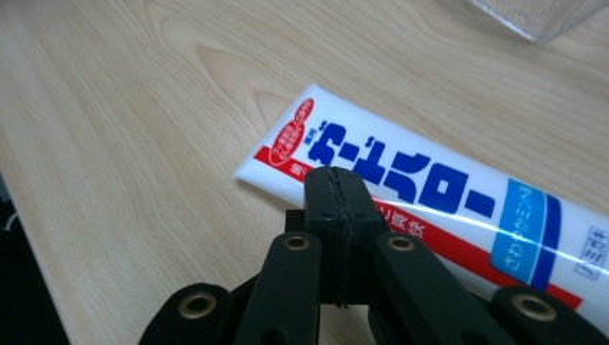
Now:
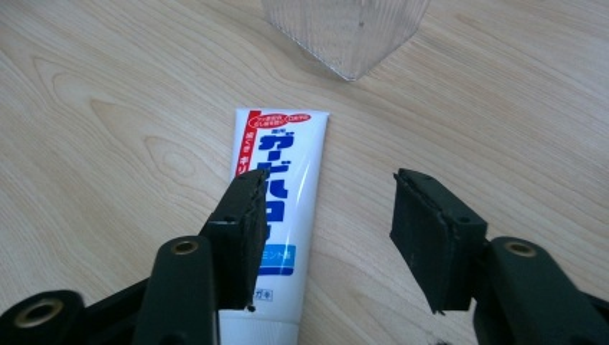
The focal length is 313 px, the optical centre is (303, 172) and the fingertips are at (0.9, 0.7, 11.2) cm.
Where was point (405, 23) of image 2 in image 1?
out of view
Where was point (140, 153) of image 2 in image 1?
[248, 109]
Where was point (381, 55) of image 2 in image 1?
[591, 10]
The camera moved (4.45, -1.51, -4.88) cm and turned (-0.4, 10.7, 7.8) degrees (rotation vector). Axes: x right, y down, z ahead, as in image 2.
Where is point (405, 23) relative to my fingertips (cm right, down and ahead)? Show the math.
In image 1: out of view, so can't triangulate
Depth by eye ≈ 21.6 cm
Right of the camera = (x − centre x) × depth / focal length = (405 − 303) × 21.6 / 313 = 7.0 cm
Down from the camera = (y − centre y) × depth / focal length = (23 − 172) × 21.6 / 313 = -10.3 cm
Offset = (right, down, depth) − fingertips = (7.0, -10.3, 21.6) − (0.9, 0.7, 11.2) = (6.1, -11.0, 10.4) cm
Between the fingers? no
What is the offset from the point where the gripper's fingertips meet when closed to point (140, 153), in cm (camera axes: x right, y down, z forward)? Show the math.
In image 1: (248, 109)
Lens distortion: small
With the camera's turn undone = (248, 109) rotated by (0.4, -10.7, -7.8) degrees = (176, 116)
Shift in y = 116 − 153 = -37 px
Pixels from centre = 116 − 172 = -56 px
Depth = (focal length × move down − pixels from centre × move ahead) / shift = (313 × (-1.51) − (-56) × (-4.88)) / (-37) = (-472.63 − 273.28) / (-37) = -745.91 / (-37) = 20.2 cm
Right of the camera = (x − centre x) × depth / focal length = (140 − 303) × 20.2 / 313 = -10.5 cm
Down from the camera = (y − centre y) × depth / focal length = (153 − 172) × 20.2 / 313 = -1.2 cm
Offset = (right, down, depth) − fingertips = (-10.5, -1.2, 20.2) − (0.9, 0.7, 11.2) = (-11.4, -1.9, 9.0) cm
Between the fingers? no
